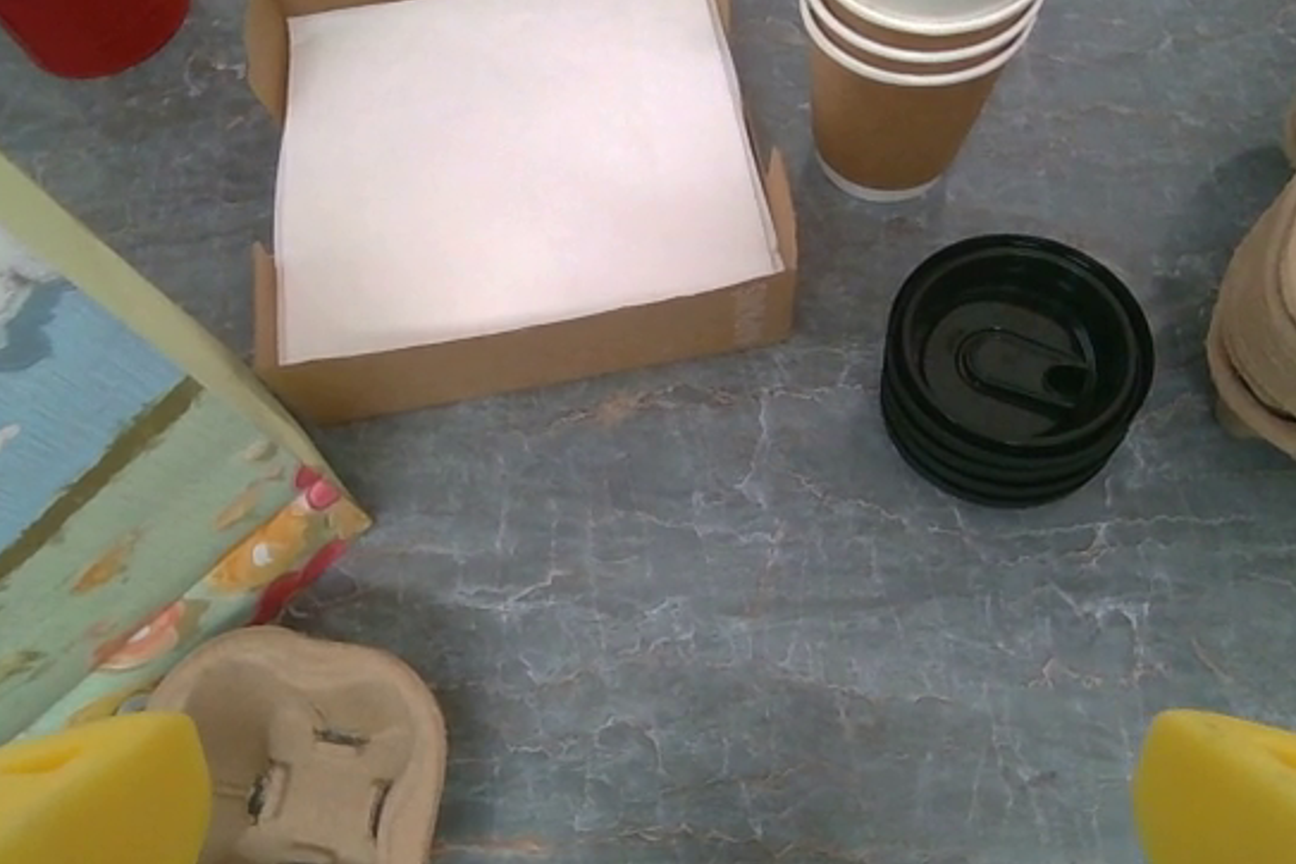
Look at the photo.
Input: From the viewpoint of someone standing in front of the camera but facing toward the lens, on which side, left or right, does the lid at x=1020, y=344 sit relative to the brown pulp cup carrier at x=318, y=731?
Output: Left
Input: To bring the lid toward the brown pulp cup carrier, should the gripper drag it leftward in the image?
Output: Yes
